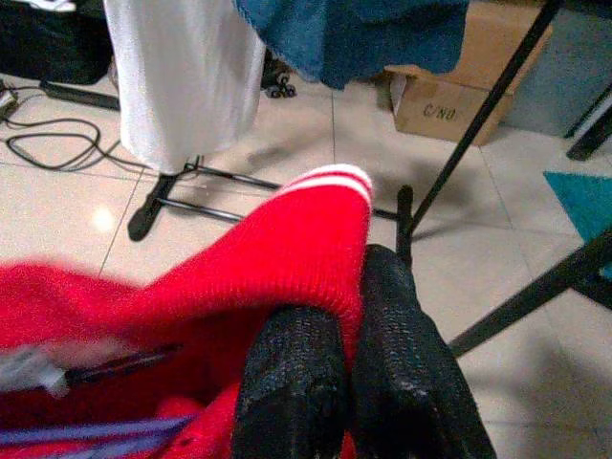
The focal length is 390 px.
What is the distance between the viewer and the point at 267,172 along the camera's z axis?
111.8cm

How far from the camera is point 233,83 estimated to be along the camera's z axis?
2.708 ft

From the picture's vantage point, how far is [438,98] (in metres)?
1.201

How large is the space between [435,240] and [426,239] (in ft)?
0.077

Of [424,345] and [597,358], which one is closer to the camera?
[424,345]

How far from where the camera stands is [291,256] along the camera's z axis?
2.62 inches

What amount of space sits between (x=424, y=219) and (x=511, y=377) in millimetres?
437

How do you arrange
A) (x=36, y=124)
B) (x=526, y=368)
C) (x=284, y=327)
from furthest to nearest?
(x=36, y=124) → (x=526, y=368) → (x=284, y=327)

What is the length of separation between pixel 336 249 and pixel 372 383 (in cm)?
2.3

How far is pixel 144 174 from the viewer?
1051 mm

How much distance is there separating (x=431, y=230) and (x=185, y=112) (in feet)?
2.261

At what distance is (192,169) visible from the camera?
3.524 feet

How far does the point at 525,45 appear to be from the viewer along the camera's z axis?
2.094 feet

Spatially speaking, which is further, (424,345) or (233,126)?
(233,126)

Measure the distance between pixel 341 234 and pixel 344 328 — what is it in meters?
0.018

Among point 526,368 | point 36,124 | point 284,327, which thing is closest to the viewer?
point 284,327

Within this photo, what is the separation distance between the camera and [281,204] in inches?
3.37

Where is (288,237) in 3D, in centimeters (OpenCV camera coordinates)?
(-0.3, 0.2, 7.1)

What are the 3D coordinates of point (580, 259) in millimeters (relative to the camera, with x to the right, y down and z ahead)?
(290, 36, 404)

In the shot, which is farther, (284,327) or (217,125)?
(217,125)

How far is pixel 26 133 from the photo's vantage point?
3.550 feet

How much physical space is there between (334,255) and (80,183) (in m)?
1.110

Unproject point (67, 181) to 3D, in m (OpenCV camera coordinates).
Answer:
(-0.614, -0.113, 1.002)
